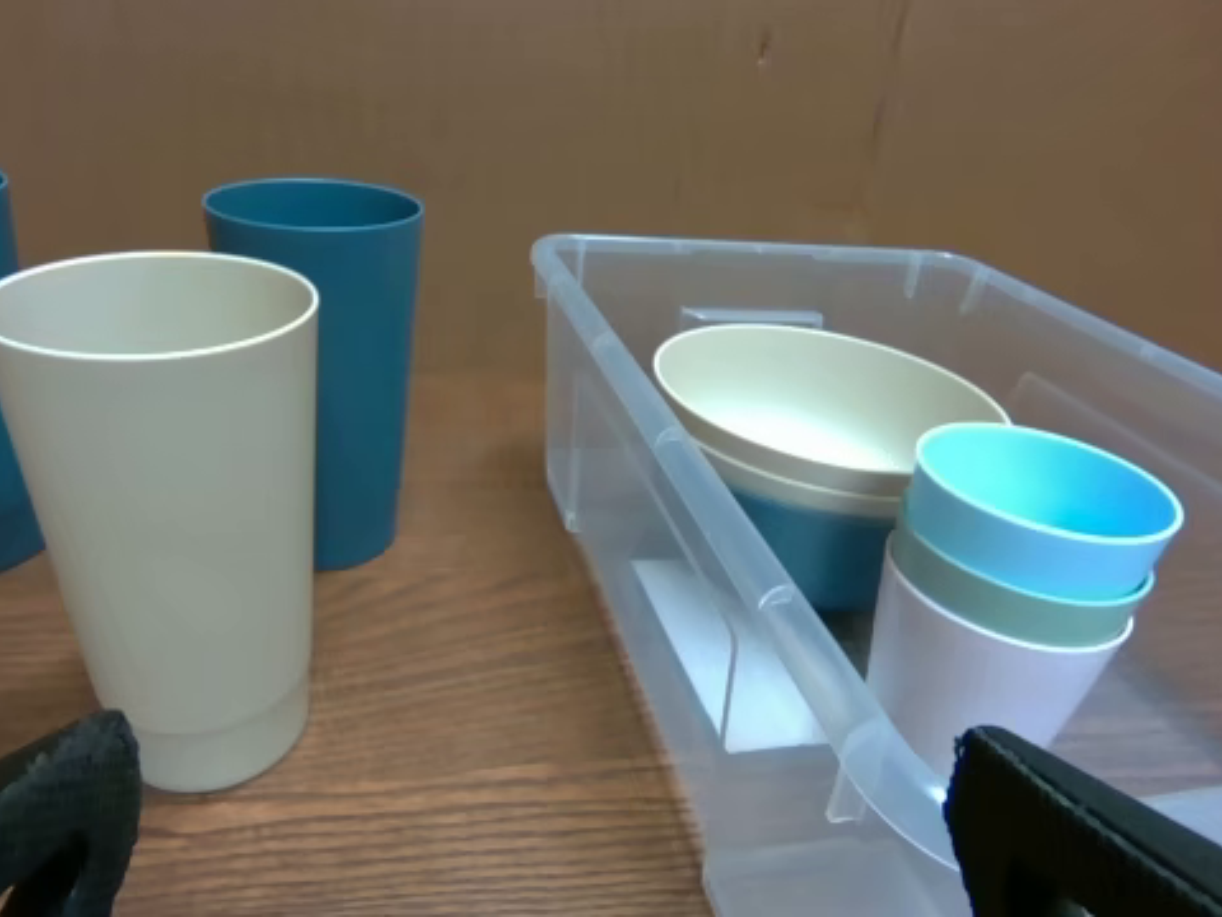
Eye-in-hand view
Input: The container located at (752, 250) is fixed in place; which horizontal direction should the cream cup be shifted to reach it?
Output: right
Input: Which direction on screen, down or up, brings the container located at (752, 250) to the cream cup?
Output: down
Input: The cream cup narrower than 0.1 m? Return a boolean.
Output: true
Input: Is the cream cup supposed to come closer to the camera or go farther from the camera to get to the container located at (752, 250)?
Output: farther
